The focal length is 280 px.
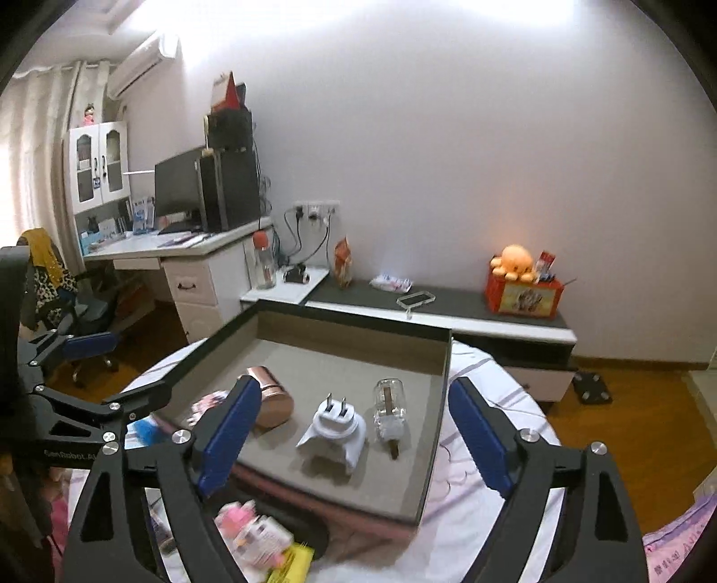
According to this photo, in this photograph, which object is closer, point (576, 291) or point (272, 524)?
point (272, 524)

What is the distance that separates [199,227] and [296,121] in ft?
2.331

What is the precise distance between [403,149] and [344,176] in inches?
11.86

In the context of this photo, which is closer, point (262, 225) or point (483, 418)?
point (483, 418)

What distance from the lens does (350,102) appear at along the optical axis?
1.002 m

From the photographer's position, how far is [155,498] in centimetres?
15.6

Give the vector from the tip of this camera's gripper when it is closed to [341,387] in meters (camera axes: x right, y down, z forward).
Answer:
(-0.014, 0.055, 0.181)

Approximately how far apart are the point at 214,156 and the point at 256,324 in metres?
0.964

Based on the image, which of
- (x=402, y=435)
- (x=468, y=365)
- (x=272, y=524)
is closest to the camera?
(x=272, y=524)

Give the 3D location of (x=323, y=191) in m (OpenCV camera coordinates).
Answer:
(-0.140, -0.556, 1.238)

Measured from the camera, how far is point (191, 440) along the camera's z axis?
6.6 centimetres

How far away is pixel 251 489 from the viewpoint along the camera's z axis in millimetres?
174

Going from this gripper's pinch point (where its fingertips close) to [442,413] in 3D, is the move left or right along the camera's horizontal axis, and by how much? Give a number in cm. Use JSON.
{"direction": "right", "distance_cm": 7.2}

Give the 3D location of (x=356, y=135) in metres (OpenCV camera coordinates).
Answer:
(0.015, -0.775, 1.073)

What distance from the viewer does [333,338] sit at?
369 millimetres

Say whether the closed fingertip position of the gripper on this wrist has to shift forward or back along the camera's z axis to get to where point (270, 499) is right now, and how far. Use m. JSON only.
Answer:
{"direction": "forward", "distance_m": 0.039}

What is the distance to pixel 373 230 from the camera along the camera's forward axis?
4.151ft

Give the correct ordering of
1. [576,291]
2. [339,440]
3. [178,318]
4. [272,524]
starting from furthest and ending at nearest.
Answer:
[178,318] → [576,291] → [339,440] → [272,524]

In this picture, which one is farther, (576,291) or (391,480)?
(576,291)

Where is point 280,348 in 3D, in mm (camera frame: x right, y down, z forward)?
(-102, 58, 378)

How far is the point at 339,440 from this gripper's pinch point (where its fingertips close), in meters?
0.101

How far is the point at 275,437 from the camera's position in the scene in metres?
0.247

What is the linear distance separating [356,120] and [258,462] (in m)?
1.284

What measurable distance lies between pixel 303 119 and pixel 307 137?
0.319ft

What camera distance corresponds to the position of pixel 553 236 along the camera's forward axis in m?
1.020

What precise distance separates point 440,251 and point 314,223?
61.9 centimetres

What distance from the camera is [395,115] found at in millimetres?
988
